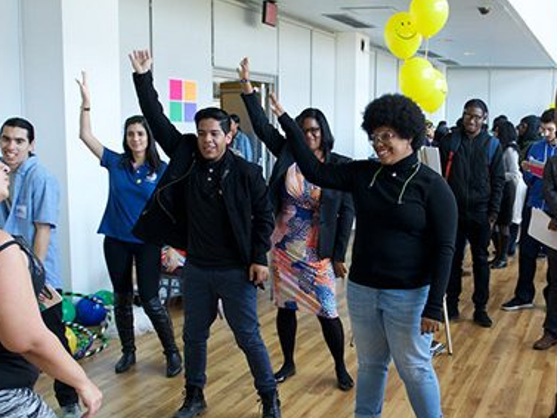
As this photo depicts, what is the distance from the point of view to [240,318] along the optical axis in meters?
3.77

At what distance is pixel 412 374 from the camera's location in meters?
3.15

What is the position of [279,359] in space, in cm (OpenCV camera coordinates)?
(2, 104, 505)

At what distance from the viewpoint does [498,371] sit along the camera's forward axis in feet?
15.3

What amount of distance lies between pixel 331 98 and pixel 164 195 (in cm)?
790

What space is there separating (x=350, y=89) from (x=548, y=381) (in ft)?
25.5

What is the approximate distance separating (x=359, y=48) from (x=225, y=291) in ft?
28.4

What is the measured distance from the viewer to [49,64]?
217 inches

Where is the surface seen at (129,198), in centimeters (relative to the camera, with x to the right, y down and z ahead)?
(-89, -6, 456)

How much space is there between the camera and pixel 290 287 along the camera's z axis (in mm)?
4365

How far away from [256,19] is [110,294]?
4397 millimetres

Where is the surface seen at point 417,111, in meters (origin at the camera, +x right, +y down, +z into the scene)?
(0.61, -0.43, 3.14)

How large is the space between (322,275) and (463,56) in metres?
11.3

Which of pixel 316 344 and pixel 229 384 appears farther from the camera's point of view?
pixel 316 344

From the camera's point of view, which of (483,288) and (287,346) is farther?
(483,288)

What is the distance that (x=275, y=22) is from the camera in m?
9.15

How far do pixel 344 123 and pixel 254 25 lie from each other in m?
3.12

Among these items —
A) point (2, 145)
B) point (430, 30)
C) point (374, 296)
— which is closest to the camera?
point (374, 296)

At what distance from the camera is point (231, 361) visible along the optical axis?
5008 mm

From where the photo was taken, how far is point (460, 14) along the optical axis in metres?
8.70

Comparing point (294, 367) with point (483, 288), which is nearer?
point (294, 367)

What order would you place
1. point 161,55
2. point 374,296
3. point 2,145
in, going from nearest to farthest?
point 374,296, point 2,145, point 161,55

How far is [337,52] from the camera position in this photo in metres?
11.5
